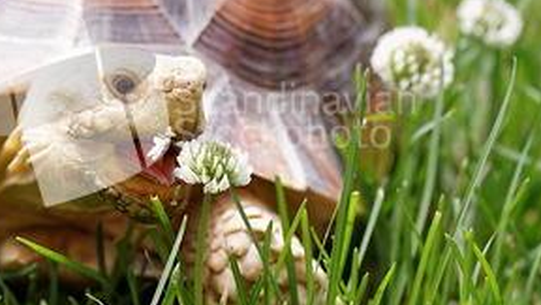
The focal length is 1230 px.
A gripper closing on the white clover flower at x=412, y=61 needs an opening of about 1.9 centimetres.
